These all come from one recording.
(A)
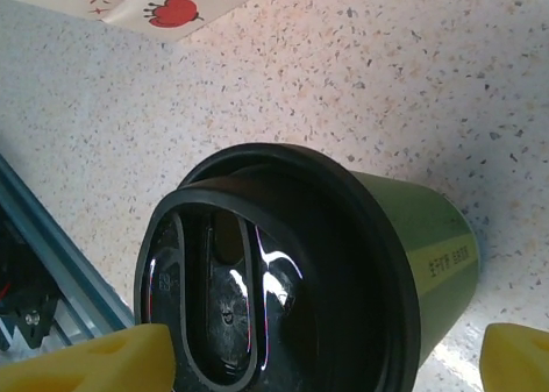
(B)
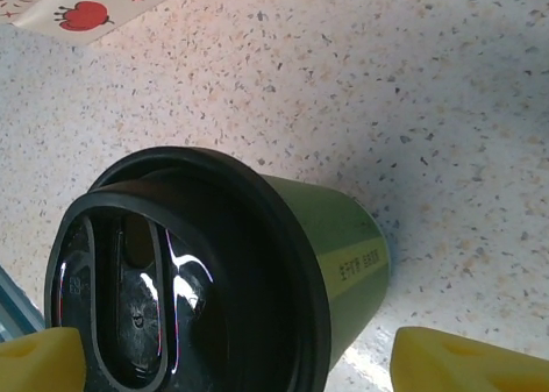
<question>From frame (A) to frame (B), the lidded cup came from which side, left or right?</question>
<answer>right</answer>
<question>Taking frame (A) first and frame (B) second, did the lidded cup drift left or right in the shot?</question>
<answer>left</answer>
